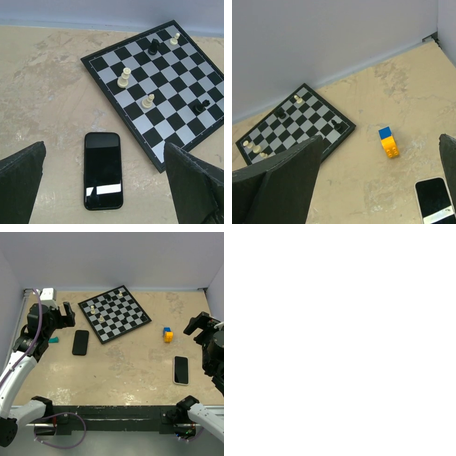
(1) Could you work out the distance between the point at 318,15 and the bare phone at 435,202? A rough figure will do. Don't use digits.
Solution: Sixty centimetres
(2) If you stretched a string from the point at 332,36 straight to the point at 236,212, how long would it be? A rough figure will do. Don't use digits.
Solution: Sixty-eight centimetres
(3) Q: distance between the point at 333,150 and the point at 402,136? A rough figure will do. Don't use digits.
Solution: Twenty centimetres
(4) Give me the depth of the point at 236,212. A rough figure will do. Don't use digits.
Solution: Seven centimetres
(5) Would the bare phone at 435,202 be more than 20 centimetres from the camera in this shot? Reply YES or NO.
Solution: YES
